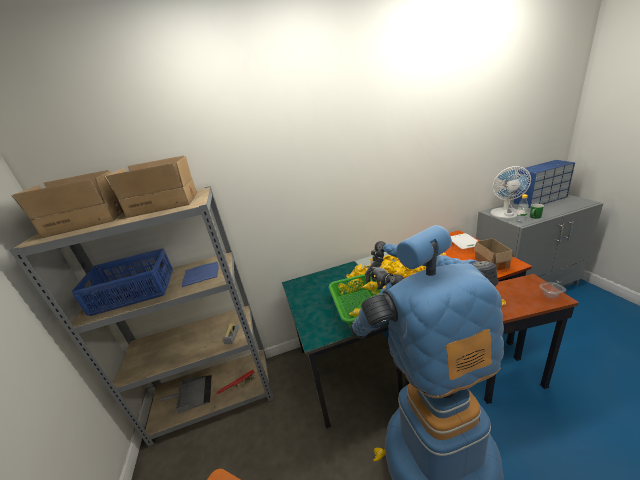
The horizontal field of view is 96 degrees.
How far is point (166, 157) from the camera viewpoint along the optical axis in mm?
1678

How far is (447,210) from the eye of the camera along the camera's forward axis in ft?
7.90

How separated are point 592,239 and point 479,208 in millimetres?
950

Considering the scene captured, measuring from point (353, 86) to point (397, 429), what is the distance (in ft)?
6.67

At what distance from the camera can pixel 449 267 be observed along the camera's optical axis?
119.0cm

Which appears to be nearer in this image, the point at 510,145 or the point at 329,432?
the point at 329,432

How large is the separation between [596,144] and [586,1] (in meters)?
1.02

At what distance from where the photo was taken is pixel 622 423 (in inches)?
63.82

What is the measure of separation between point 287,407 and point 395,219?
1.59 meters

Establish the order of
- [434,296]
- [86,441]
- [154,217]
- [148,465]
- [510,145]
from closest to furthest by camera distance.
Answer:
[434,296] < [154,217] < [86,441] < [148,465] < [510,145]

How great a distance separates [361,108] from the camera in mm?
1888

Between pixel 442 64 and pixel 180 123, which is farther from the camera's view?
pixel 442 64

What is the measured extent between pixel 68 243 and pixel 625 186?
364.8 centimetres

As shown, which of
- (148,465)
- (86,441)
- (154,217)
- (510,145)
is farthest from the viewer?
(510,145)

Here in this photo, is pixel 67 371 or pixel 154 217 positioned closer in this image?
pixel 154 217

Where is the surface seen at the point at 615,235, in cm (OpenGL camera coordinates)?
(242.7, 3.7, -237.5)

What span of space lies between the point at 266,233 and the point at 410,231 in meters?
1.17

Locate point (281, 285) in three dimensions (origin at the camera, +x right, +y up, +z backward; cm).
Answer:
(-29.6, -35.0, -222.6)

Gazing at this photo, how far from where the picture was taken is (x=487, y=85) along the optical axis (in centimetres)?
208.0

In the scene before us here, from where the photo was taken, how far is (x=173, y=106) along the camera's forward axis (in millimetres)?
1593

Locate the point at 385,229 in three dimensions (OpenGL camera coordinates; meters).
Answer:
(0.522, 0.084, -2.303)

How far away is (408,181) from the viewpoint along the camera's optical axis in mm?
2196

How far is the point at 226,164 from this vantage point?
1.78m
